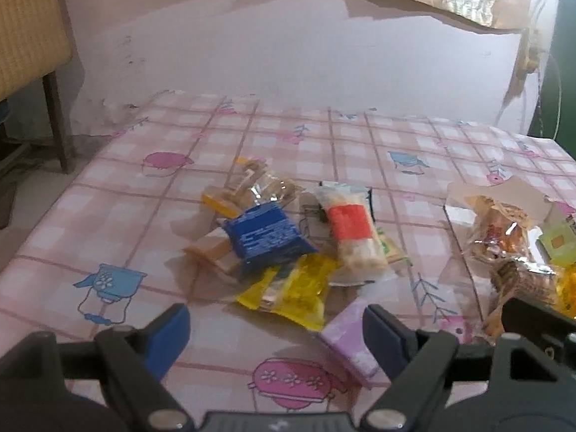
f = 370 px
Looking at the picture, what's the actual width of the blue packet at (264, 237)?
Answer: 0.052 m.
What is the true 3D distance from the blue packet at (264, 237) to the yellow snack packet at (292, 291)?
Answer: 0.048 m.
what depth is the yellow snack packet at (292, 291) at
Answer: 0.284 m.
